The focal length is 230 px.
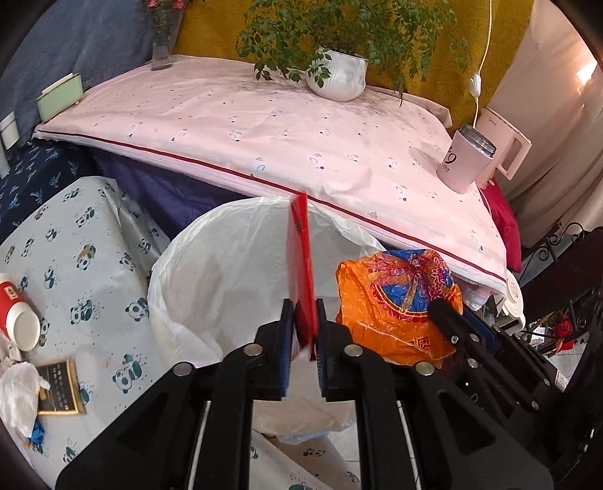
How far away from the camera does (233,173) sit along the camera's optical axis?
272mm

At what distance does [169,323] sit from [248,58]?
0.98 metres

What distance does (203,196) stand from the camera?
1.821ft

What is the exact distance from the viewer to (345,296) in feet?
0.53

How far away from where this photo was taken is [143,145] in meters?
0.27

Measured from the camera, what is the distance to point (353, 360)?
0.239ft

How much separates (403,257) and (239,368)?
0.15 meters

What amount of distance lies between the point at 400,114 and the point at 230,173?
1.874ft

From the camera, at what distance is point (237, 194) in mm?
290

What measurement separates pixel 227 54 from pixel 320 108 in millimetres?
668

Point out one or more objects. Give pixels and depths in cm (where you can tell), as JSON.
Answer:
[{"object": "flat red packet", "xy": [300, 264]}, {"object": "pink cup", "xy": [466, 160], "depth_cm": 32.6}, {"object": "vase", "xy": [164, 49]}, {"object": "potted plant", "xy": [337, 75], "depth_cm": 44.5}, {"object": "open white bin bag", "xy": [211, 271], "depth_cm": 28.5}, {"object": "framed plaque", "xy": [60, 388]}]

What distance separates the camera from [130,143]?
0.888 ft

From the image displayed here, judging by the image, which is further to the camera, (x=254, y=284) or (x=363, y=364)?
(x=254, y=284)

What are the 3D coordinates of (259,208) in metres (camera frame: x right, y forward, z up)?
(-0.051, 0.270, 0.043)

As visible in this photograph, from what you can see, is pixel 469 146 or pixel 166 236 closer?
pixel 469 146

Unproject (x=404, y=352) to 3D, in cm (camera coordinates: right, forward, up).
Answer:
(7.2, 13.9, -7.6)

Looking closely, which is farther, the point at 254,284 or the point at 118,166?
the point at 118,166

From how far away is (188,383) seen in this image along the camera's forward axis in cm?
5.9
